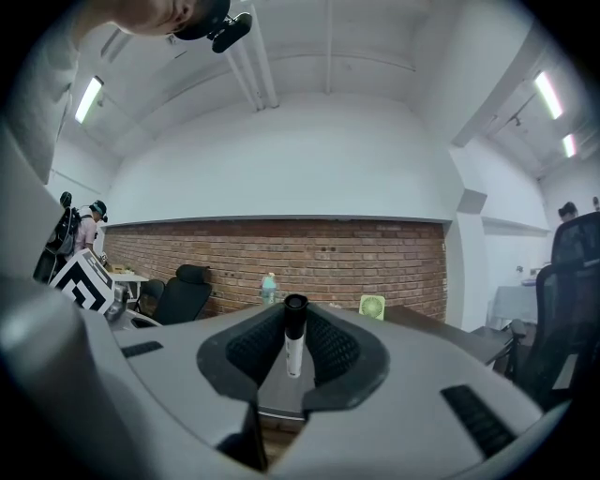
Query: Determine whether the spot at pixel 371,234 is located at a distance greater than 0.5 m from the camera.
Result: yes
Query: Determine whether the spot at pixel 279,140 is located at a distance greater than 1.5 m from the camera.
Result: no
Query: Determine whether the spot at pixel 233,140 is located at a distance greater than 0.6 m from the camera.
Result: yes
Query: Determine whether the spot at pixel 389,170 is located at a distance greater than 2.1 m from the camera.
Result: no
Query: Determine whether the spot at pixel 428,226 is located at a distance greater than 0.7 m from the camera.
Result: yes
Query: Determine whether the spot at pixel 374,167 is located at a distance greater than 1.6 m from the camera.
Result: no
